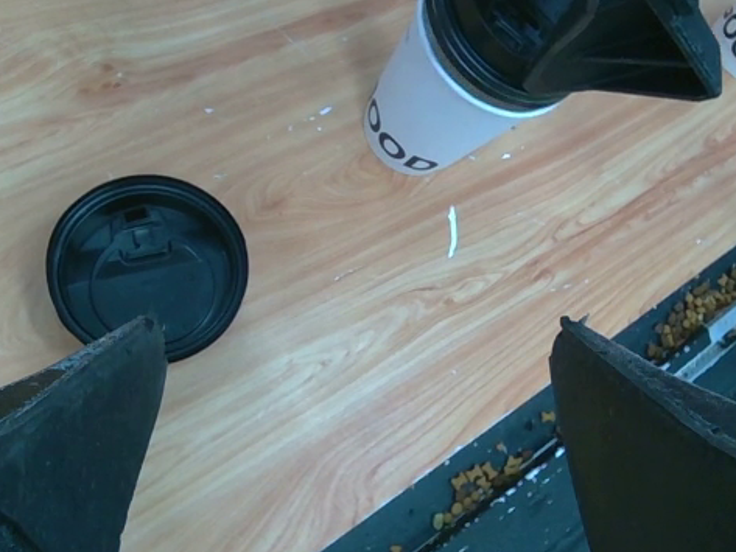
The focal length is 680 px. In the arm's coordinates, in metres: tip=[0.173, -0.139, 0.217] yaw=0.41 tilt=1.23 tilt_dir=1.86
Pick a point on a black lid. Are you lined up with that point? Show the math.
Black lid: at (147, 246)
Spot straight below the gripper: (220, 411)
Error right in the picture ≈ -0.045 m
Error up in the picture ≈ 0.075 m
Picture right, in the arm's axes = (cos(yaw), sin(yaw)) = (cos(0.41), sin(0.41)) = (0.917, 0.399)
Picture up, in the arm's axes = (-sin(yaw), cos(yaw)) = (-0.399, 0.917)
Move = error right * picture right + error up * picture up = -0.045 * (0.917, 0.399) + 0.075 * (-0.399, 0.917) = (-0.071, 0.051) m
Target = tip + move = (0.173, -0.139) + (-0.071, 0.051) = (0.102, -0.088) m
Distance to move = sqrt((-0.071)^2 + 0.051^2) = 0.087 m
Lined up (within 0.02 m)? 0.087 >= 0.02, so no
